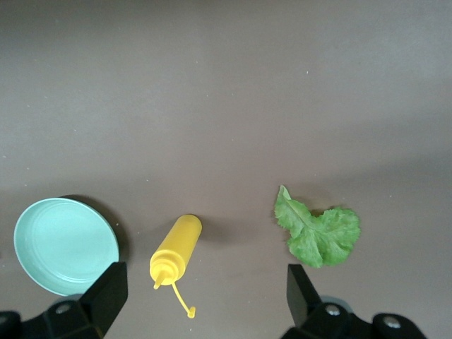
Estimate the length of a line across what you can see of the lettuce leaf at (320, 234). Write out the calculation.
Physical span ≈ 14.0 cm
Endpoints: (277, 219), (352, 245)
Span in the image = √((352 − 277)² + (245 − 219)²) = 79 px
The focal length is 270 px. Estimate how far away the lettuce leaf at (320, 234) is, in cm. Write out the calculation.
Depth = focal length × physical span ÷ span in the image = 270 × 14.0 ÷ 79 = 47.8 cm
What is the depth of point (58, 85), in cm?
45.5
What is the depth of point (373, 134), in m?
0.433
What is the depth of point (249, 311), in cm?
52.5
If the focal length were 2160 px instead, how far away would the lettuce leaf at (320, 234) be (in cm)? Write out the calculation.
Depth = focal length × physical span ÷ span in the image = 2160 × 14.0 ÷ 79 = 382.8 cm
